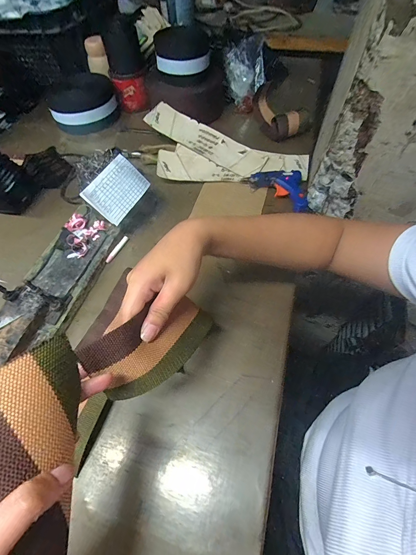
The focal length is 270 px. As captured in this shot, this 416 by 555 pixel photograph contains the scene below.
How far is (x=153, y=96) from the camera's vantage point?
71.8 centimetres

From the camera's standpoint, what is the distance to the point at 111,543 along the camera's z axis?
0.284 meters

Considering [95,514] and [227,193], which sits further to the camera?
[227,193]

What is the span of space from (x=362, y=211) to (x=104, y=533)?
1.803 feet

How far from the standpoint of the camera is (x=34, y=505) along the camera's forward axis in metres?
0.132

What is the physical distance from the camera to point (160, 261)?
0.249 metres

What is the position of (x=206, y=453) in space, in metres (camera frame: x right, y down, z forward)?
(-0.002, 0.211, 0.325)

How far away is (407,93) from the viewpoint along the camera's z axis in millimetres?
302

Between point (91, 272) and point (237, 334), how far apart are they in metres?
0.260

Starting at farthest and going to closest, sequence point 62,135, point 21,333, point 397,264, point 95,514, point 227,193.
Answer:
point 62,135, point 227,193, point 21,333, point 95,514, point 397,264

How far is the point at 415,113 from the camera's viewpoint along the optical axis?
316 millimetres

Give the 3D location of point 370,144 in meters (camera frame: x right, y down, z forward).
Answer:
(0.214, -0.176, 0.357)

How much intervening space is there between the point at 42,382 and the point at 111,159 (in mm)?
393

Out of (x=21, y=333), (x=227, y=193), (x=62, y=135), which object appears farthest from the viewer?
(x=62, y=135)

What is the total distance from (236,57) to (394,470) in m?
0.840

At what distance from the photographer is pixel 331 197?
0.482 m

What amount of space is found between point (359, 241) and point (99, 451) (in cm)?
40.2

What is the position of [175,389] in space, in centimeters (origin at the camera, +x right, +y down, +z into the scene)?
(-4.3, 15.0, 36.2)

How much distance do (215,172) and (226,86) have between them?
301 millimetres

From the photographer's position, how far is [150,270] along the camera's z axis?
247 mm

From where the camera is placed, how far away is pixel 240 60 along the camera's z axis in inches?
26.60

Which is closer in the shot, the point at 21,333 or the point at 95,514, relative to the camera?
the point at 95,514

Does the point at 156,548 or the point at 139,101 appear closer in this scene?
the point at 156,548
